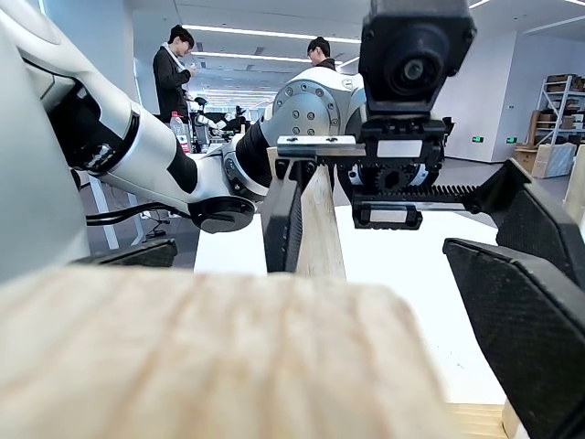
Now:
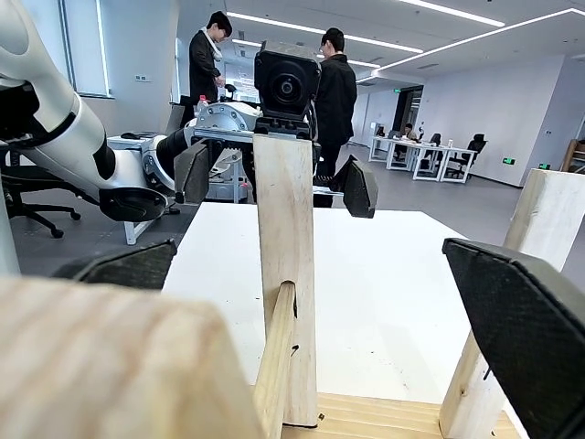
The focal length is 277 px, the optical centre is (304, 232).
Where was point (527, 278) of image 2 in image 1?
on the gripper
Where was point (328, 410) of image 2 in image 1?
hidden
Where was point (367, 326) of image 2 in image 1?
hidden
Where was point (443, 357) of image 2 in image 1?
hidden
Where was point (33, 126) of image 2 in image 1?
moved
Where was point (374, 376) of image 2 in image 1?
hidden
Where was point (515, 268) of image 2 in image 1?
on the gripper
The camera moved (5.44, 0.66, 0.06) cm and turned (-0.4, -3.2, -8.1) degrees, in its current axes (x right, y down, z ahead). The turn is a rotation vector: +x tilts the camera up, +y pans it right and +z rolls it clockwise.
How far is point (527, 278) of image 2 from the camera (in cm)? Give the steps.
Same point in image 1: it moves with the camera, so can't triangulate
Depth by eye: about 6.3 cm
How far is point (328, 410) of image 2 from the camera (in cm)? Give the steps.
Same point in image 1: hidden, so can't triangulate
Depth by eye: about 25.5 cm
